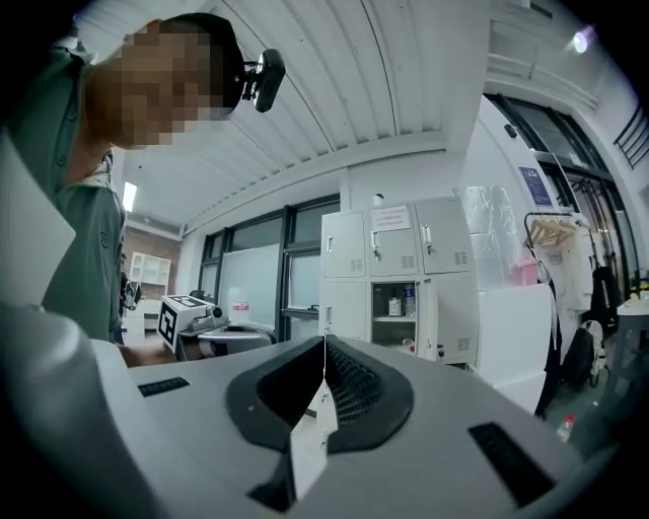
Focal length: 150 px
How much deeper does point (220, 291) sit in the image than point (290, 142)? Answer in a sentence.
Compared with point (290, 142), point (220, 291) is farther from the lens by 1.23 m.
What is the depth value of point (259, 181)? Answer in a sentence.
Point (259, 181) sits 2.10 m from the camera.
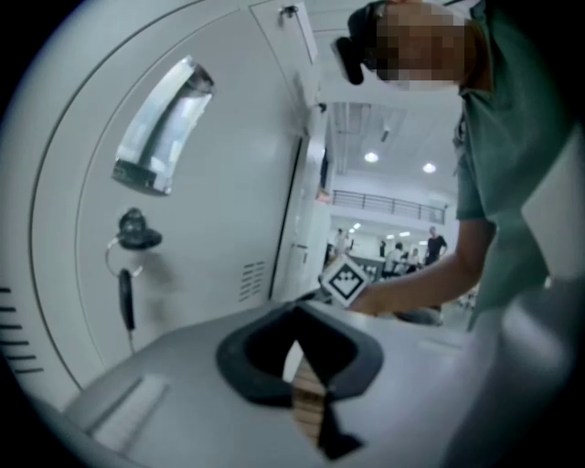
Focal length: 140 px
How much deeper does point (404, 239) sit in the image than point (345, 111)? Answer in a sentence.
Compared with point (345, 111), point (404, 239) is farther from the lens by 2.05 m.
What is the depth value of point (338, 145)? Answer in a sentence.
Point (338, 145) sits 4.52 m from the camera.
